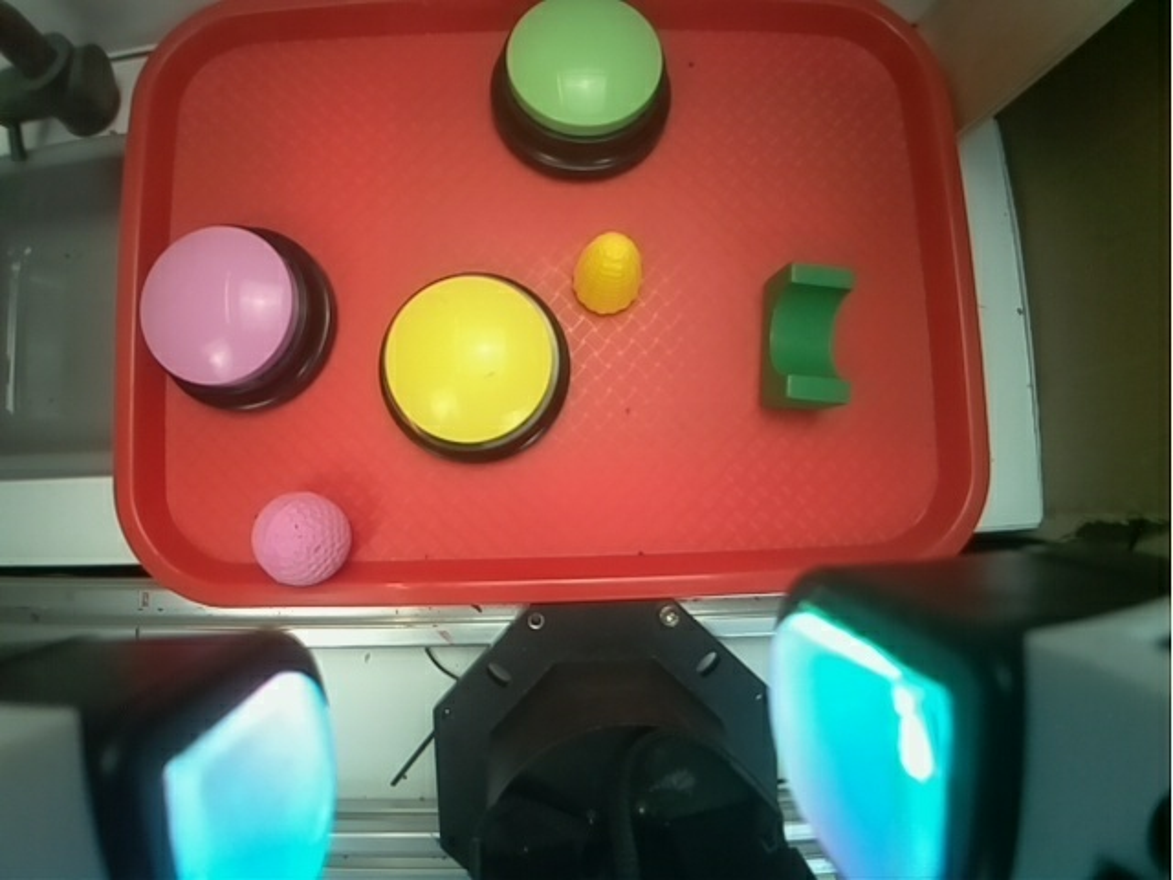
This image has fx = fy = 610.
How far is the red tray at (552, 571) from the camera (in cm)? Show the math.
True size ≈ 41.9 cm
Edge pixels: (120, 303), (974, 303)
Apparent size = 974 − 120 = 854 px
Depth = focal length × true size / apparent size = 610 × 41.9 / 854 = 29.9 cm
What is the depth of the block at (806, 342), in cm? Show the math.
True size ≈ 6.4 cm
Edge pixels: (803, 410), (810, 265)
Apparent size = √((810 − 803)² + (410 − 265)²) = 145 px
Depth = focal length × true size / apparent size = 610 × 6.4 / 145 = 26.9 cm
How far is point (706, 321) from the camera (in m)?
0.30
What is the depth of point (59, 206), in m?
0.31
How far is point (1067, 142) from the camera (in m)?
0.27
